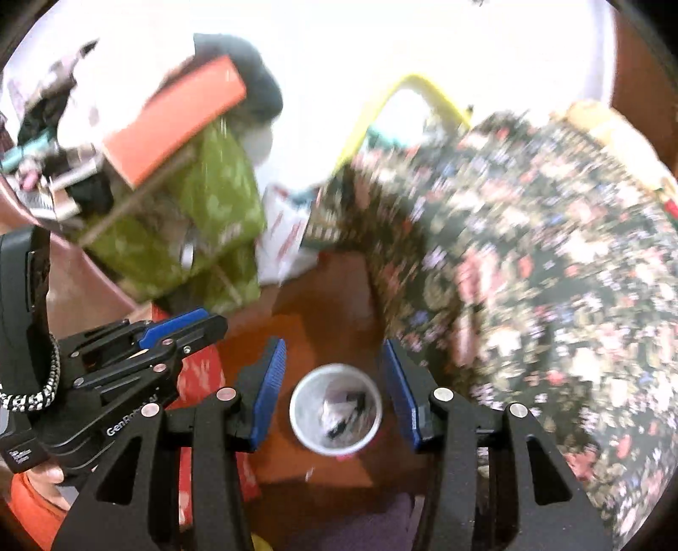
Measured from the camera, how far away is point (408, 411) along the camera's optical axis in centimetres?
7.6

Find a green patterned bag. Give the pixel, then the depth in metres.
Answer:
[203,220], 0.499 metres

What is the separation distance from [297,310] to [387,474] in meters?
0.57

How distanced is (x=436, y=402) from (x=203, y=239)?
1.965 ft

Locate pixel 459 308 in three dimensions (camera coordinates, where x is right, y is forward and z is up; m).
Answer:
(0.136, 0.251, -0.029)

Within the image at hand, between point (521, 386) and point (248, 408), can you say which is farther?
point (521, 386)

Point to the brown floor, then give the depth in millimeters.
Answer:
(296,305), 857 millimeters

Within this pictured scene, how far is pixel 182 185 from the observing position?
1.389ft

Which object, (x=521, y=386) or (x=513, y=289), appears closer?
(x=521, y=386)

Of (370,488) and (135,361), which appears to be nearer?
(135,361)

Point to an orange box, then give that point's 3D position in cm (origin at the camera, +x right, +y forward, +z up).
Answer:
(173,118), at (-24.7, 29.7, 25.4)

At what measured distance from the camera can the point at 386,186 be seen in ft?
1.11

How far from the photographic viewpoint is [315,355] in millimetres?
745

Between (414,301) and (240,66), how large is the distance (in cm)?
62.8

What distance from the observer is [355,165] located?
39.5cm

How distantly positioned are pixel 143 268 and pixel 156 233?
110 mm

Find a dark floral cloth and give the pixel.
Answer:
[529, 275]

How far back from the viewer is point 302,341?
778 millimetres

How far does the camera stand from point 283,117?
79.1cm

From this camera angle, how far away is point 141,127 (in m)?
0.26

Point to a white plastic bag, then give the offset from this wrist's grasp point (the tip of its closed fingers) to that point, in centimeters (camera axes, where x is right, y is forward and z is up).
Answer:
[284, 237], offset (-14.8, 68.9, 17.2)

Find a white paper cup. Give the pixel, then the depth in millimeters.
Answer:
[335, 410], 617 millimeters

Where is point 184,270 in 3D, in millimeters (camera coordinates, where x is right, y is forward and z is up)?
(-361, 575, 24)
